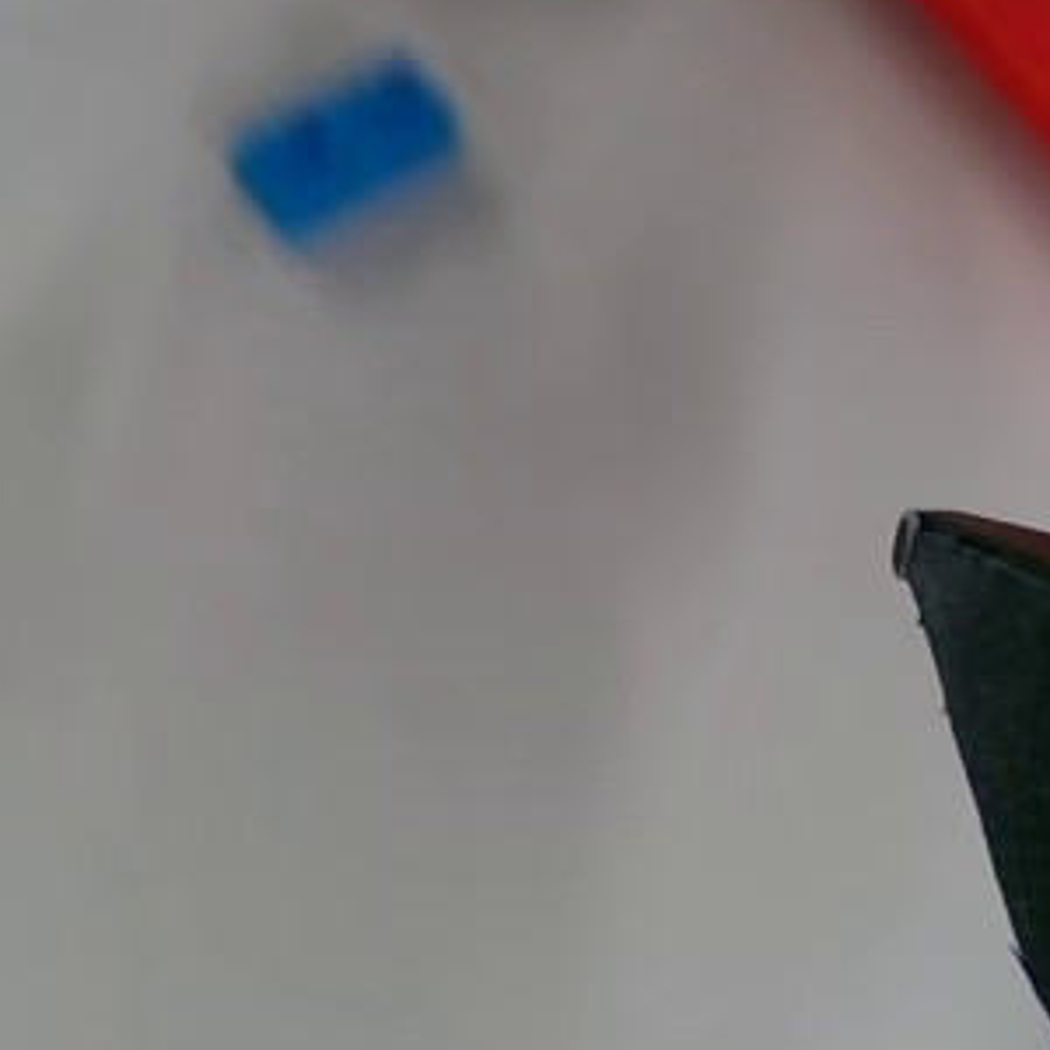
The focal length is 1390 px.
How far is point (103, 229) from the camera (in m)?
0.226
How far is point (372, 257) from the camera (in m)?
0.232
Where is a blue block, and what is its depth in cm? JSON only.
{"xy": [348, 145], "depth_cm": 21.5}
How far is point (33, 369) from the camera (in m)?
0.219
